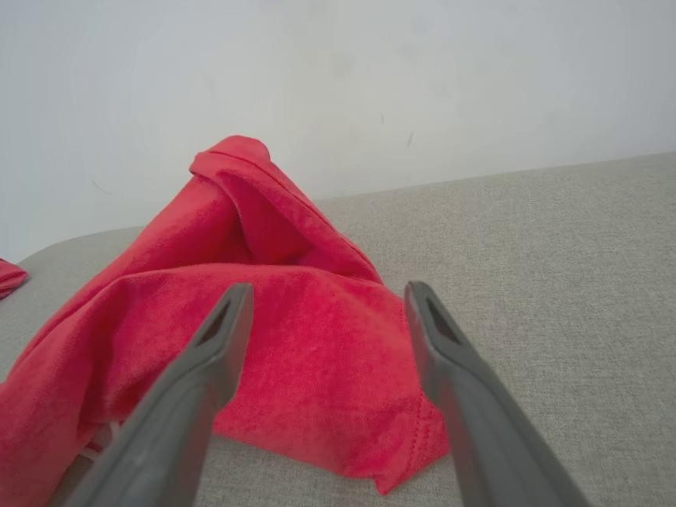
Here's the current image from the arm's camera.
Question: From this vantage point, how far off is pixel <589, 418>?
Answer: The depth is 15.9 centimeters.

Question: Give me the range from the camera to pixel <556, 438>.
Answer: About 15.7 centimeters.

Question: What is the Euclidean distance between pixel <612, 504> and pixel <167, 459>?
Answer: Just about 16.0 centimeters.

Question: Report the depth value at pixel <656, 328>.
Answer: 18.3 centimeters.

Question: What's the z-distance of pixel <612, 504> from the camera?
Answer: Pixel <612, 504> sits about 13.5 centimeters away.

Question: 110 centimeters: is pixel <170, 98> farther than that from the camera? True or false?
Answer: false

